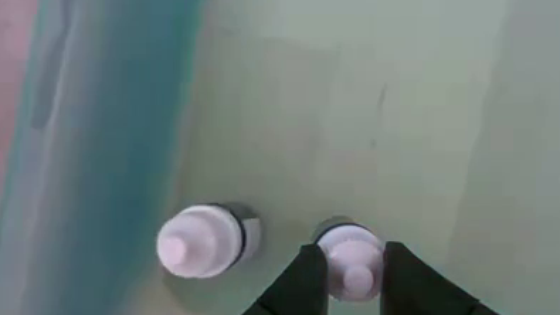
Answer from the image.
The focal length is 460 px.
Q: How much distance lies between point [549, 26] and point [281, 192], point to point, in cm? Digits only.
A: 9.6
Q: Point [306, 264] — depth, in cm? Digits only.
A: 9.1
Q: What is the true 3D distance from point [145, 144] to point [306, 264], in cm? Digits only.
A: 7.9
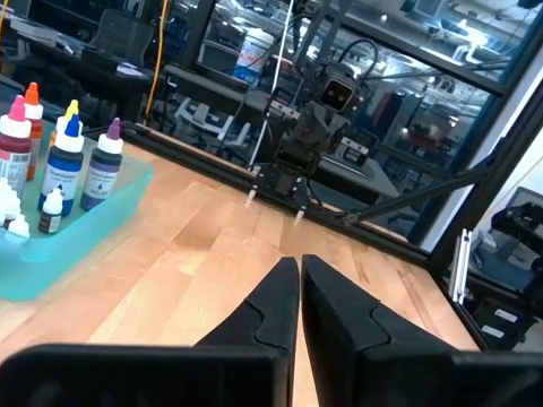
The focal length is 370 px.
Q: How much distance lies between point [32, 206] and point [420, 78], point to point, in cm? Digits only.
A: 366.2
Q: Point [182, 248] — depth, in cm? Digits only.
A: 46.3
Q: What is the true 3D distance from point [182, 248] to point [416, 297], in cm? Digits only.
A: 40.9
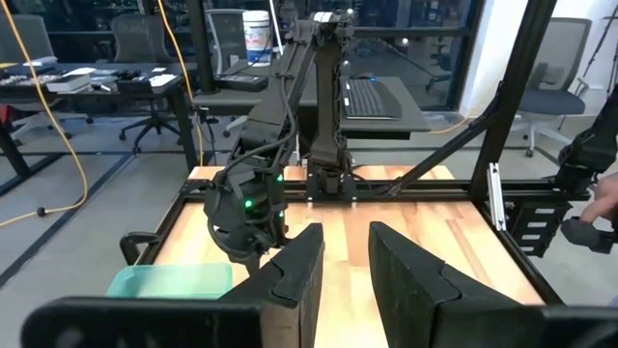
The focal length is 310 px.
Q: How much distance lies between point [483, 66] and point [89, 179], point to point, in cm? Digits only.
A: 380.1
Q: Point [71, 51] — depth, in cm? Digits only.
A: 323.8
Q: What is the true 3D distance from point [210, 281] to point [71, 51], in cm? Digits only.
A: 386.9
